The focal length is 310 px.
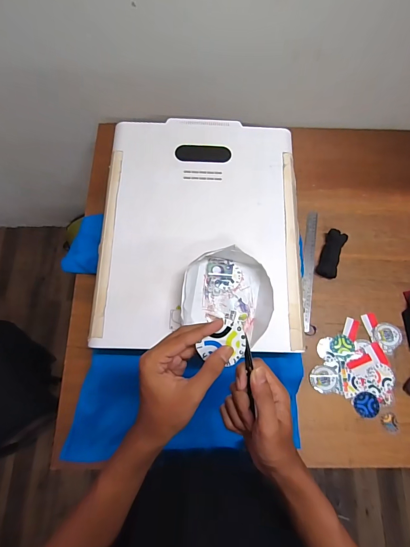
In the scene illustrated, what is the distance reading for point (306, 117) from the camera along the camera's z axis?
1.155 meters

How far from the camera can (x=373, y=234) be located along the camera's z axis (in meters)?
0.832

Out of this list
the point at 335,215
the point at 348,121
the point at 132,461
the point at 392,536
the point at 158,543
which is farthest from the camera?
the point at 392,536

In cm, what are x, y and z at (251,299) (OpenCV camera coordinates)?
(8.8, 5.0, 59.4)

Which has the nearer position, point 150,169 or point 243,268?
point 243,268

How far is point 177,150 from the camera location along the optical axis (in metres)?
0.694

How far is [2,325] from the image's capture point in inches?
40.72

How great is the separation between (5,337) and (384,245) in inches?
47.03

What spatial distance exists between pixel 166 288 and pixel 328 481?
4.255 feet

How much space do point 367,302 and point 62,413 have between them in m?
0.754

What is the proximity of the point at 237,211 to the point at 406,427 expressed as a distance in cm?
60.6

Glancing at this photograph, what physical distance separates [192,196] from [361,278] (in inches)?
19.00

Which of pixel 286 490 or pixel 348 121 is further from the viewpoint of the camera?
pixel 348 121

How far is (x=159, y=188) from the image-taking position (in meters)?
0.667

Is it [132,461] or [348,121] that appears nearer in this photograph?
[132,461]

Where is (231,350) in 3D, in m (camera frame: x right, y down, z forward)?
(0.030, 0.086, 0.350)

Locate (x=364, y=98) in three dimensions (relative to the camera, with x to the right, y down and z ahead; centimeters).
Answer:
(52.1, -57.1, 101.7)

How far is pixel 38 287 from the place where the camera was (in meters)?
1.569

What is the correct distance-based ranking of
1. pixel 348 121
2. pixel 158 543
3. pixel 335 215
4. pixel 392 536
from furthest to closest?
pixel 392 536
pixel 348 121
pixel 335 215
pixel 158 543

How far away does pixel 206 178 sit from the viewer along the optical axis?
675 mm

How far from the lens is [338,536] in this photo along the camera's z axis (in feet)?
1.121

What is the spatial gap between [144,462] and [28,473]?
4.408 feet

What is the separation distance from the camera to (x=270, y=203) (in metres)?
0.655
